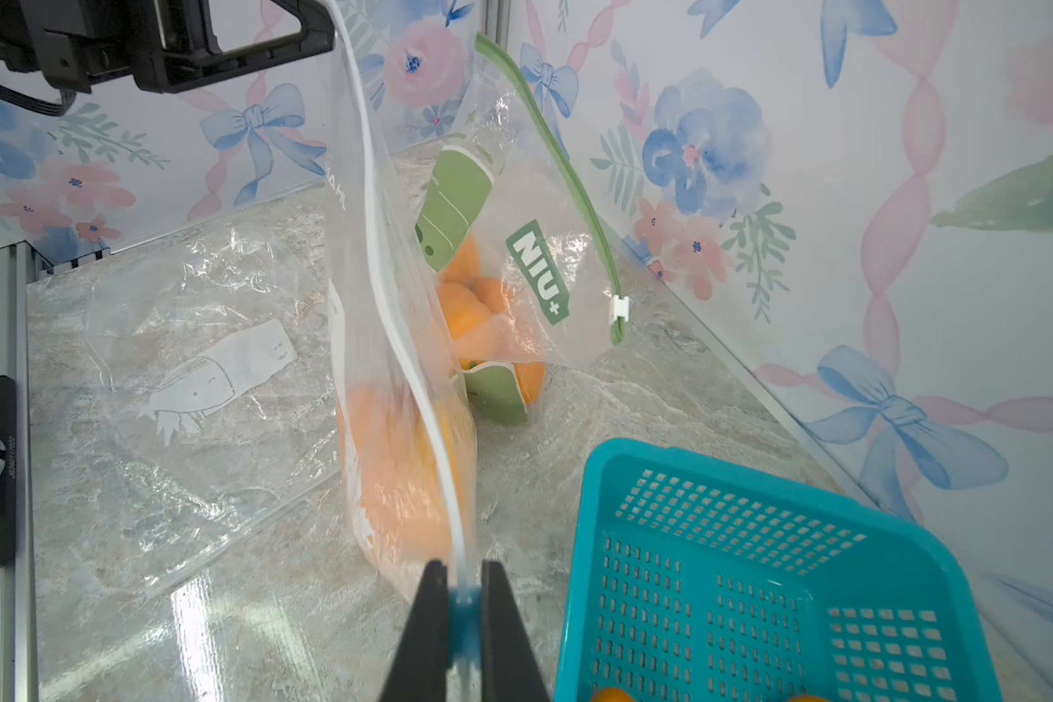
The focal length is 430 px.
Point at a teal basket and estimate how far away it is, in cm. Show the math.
Pixel: (746, 480)
Opposite edges: (571, 580), (966, 580)
Size in the image = 966 - 571 = 395 px
True size ≈ 28.2 cm
Distance = focal length · true size / size in the image = 430 · 28.2 / 395 = 30.7 cm
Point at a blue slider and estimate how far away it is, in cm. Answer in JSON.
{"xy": [464, 608], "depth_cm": 8.3}
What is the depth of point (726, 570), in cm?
39.9
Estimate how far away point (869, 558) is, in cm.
33.9
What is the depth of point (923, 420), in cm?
38.5
